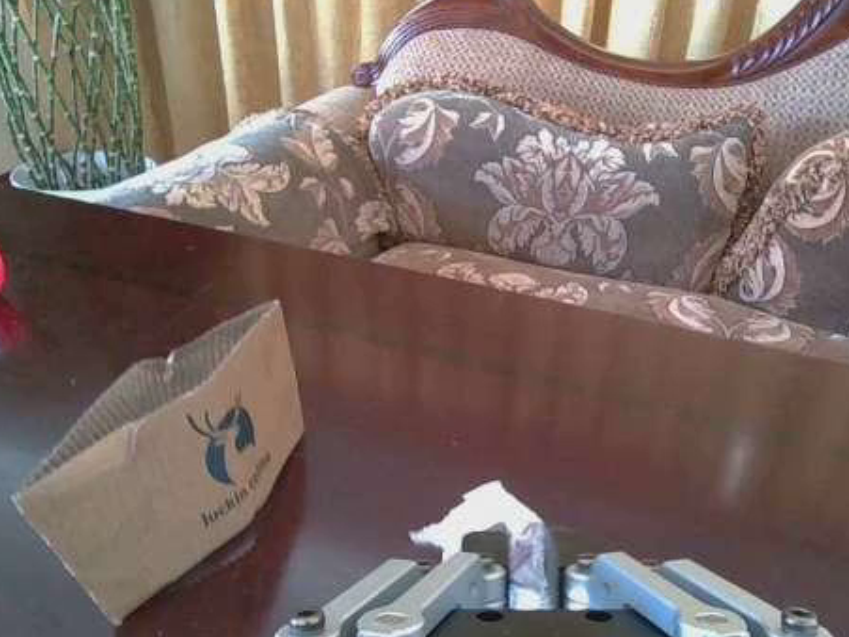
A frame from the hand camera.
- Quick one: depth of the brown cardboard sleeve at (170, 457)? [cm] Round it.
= 22
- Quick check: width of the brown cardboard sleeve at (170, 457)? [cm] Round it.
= 6
